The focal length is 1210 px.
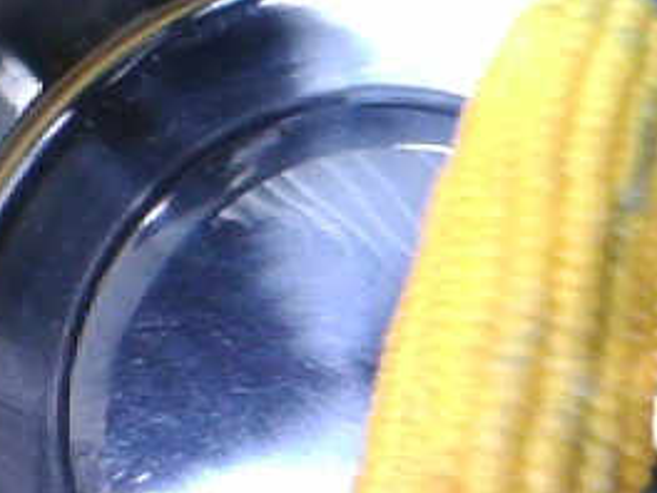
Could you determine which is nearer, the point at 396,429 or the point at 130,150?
the point at 396,429

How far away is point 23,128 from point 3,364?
0.172ft

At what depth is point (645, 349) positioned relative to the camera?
16.5 cm

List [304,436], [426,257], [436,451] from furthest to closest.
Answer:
[304,436]
[426,257]
[436,451]

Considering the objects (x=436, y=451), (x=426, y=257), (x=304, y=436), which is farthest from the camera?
(x=304, y=436)

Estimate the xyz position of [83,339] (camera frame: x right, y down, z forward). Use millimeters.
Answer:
(-55, 21, 278)

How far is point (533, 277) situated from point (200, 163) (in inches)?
5.06

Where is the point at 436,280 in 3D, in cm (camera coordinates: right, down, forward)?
(1.6, 0.5, 17.5)

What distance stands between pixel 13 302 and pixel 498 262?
14.1cm

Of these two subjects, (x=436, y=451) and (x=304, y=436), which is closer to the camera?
(x=436, y=451)

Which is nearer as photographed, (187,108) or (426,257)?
(426,257)

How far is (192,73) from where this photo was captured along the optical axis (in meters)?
0.273

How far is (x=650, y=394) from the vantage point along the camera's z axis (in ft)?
0.535

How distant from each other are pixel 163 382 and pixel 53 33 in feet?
0.263

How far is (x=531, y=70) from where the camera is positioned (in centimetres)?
18.4

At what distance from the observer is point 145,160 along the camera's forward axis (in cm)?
27.7

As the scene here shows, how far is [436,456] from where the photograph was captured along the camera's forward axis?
15.9 cm

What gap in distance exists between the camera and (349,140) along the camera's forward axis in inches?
10.85

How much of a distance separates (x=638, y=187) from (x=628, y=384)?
3.0cm

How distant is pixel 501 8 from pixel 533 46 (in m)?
0.065

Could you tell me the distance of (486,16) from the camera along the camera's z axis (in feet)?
0.829

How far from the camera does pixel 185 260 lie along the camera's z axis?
28.2 cm

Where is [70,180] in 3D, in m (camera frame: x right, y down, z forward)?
(-0.058, -0.015, 0.275)
